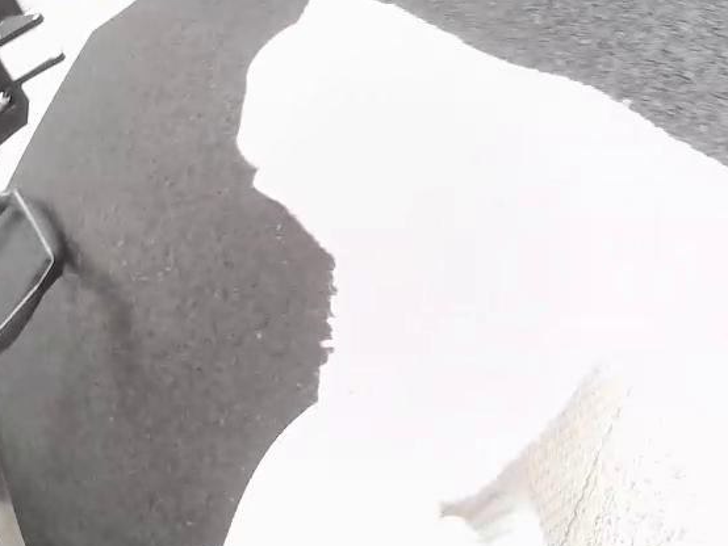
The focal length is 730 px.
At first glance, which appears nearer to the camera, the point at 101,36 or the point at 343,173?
the point at 343,173

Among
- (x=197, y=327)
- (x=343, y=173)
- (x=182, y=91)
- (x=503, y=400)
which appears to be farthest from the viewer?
(x=182, y=91)

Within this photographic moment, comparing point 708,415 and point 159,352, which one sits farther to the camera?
point 159,352

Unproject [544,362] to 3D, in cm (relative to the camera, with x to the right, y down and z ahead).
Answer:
(4.8, 2.4, 18.8)

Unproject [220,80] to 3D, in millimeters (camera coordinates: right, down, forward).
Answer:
(-72, -96, 345)

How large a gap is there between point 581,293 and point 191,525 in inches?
7.33

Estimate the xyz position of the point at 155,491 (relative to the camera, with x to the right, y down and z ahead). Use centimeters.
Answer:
(-9.4, 9.7, 30.0)

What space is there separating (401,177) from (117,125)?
230 millimetres

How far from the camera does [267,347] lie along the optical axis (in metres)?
0.28

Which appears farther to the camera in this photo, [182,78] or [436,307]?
[182,78]

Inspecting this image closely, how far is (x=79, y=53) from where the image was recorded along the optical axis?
0.49 meters

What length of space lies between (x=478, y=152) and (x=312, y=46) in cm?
10.9

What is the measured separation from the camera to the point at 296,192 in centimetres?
28.5

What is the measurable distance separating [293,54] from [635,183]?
173mm

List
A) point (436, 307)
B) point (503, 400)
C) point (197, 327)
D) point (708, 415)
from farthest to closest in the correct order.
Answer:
point (197, 327) → point (436, 307) → point (503, 400) → point (708, 415)

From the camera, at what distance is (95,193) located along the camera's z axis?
0.40 metres

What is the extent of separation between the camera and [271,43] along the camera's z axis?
12.74 inches

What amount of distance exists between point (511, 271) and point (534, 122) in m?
0.05

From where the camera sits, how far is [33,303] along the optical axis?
1.237ft

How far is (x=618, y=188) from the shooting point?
199mm

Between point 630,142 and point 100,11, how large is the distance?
0.18 m

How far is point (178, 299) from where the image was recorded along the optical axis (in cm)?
32.0

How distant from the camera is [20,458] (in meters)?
0.40
